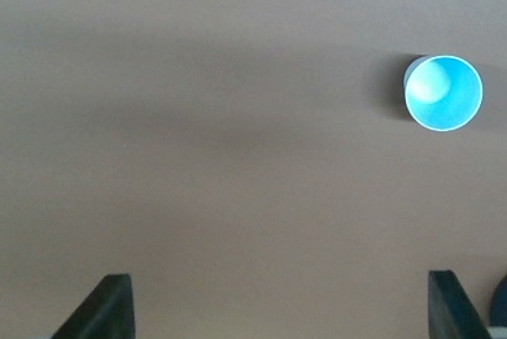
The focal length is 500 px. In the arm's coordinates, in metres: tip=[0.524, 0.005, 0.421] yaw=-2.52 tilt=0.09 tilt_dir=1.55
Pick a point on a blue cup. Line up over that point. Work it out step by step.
Blue cup: at (444, 86)
Where the gripper would land: (322, 78)
Gap right in the picture ~ 0.137 m
Gap up in the picture ~ -0.007 m
Picture right, in the arm's axes = (cos(yaw), sin(yaw)) = (cos(-2.52), sin(-2.52)) = (-0.813, -0.582)
Picture up, in the arm's axes = (-sin(yaw), cos(yaw)) = (0.582, -0.813)
Move = gap right * picture right + gap up * picture up = 0.137 * (-0.813, -0.582) + (-0.007) * (0.582, -0.813) = (-0.115, -0.074) m
Goal = tip + move = (0.524, 0.005) + (-0.115, -0.074) = (0.409, -0.069) m
Length of the move = sqrt((-0.115)**2 + (-0.074)**2) = 0.137 m
Lined up before moving (within 0.02 m)? 0.137 >= 0.02, so no
